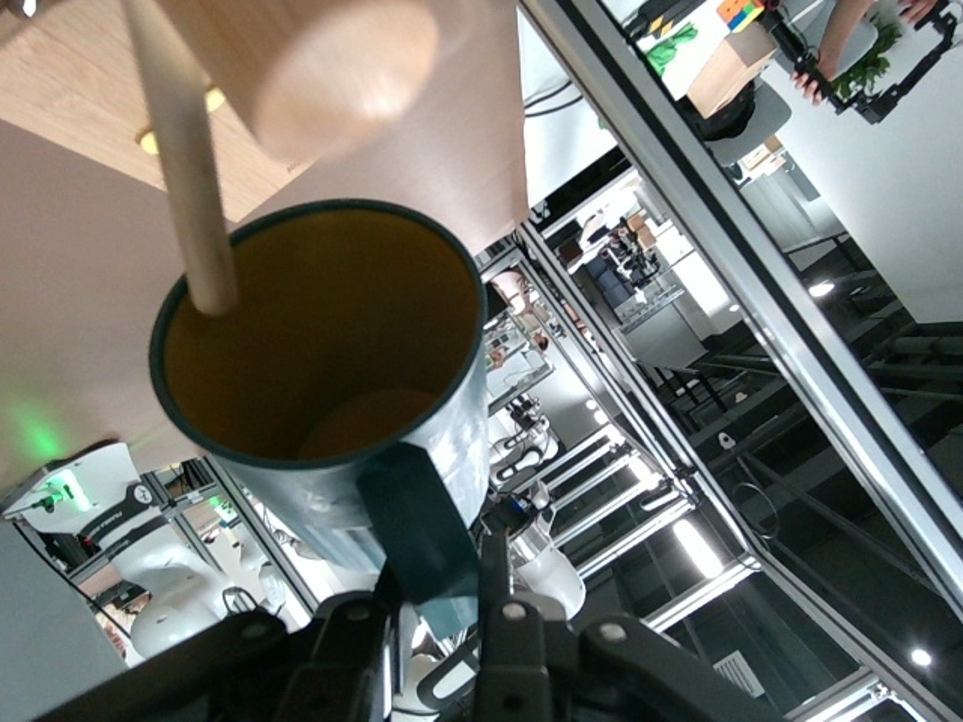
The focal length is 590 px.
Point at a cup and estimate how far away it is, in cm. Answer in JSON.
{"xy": [346, 364], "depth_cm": 20.1}
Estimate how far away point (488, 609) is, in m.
0.121
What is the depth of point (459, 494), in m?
0.156
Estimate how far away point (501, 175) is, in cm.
117.8
